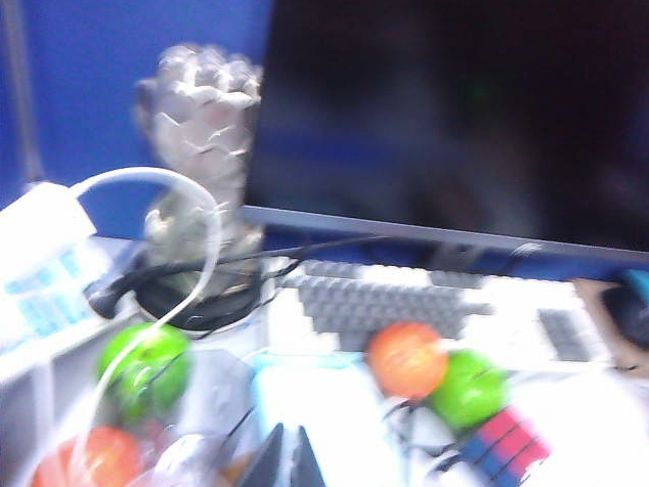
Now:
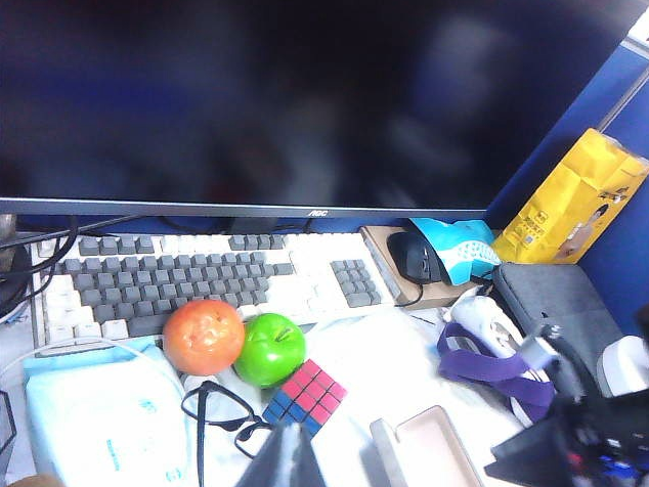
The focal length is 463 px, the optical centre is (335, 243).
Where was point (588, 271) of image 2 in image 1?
out of view
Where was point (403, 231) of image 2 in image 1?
[622, 287]
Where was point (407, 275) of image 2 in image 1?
[628, 335]
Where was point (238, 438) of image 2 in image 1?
[438, 466]
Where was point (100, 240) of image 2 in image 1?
[322, 263]
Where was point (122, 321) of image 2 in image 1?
[336, 334]
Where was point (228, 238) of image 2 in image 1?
[430, 273]
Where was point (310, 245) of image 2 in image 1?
[513, 288]
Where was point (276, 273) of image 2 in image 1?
[477, 312]
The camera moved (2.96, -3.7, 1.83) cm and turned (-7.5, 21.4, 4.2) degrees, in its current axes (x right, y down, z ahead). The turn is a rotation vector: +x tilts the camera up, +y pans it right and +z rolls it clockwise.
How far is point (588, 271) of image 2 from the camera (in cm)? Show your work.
Match in image 1: out of view, so can't triangulate
Estimated depth: about 91.7 cm
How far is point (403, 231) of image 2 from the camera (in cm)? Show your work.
Match in image 1: (622, 287)
Lens distortion: small
Without the rotation = (622, 287) rotated by (7.5, -21.4, -4.2) degrees = (420, 211)
Parallax in y = 211 - 231 = -20 px
Pixels from centre = 211 - 243 = -32 px
Depth = (focal length * move down - pixels from centre * move ahead) / parallax = (463 * (-3.7) - (-32) * 1.83) / (-20) = (-1713.1 - (-58.56)) / (-20) = -1654.54 / (-20) = 82.7 cm
